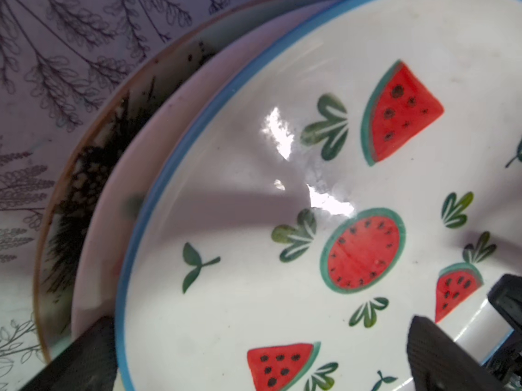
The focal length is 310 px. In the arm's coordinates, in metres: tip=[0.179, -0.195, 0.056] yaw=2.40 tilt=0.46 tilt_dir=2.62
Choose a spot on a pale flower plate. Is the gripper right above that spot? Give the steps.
Pale flower plate: pixel (376, 176)
Where the gripper would land: (233, 279)
Offset right in the picture ≈ 0.061 m
Offset up in the picture ≈ 0.029 m
Picture right, in the arm's axes = (cos(yaw), sin(yaw)) = (cos(2.40), sin(2.40)) = (-0.737, 0.675)
Picture up, in the arm's axes = (-sin(yaw), cos(yaw)) = (-0.675, -0.737)
Move = offset right × picture right + offset up × picture up = 0.061 × (-0.737, 0.675) + 0.029 × (-0.675, -0.737) = (-0.065, 0.020) m
New position = tip + move = (0.179, -0.195) + (-0.065, 0.020) = (0.114, -0.175) m
Length of the move = √((-0.065)² + 0.020²) = 0.068 m
Lined up (within 0.02 m)? 0.068 ≥ 0.02, so no
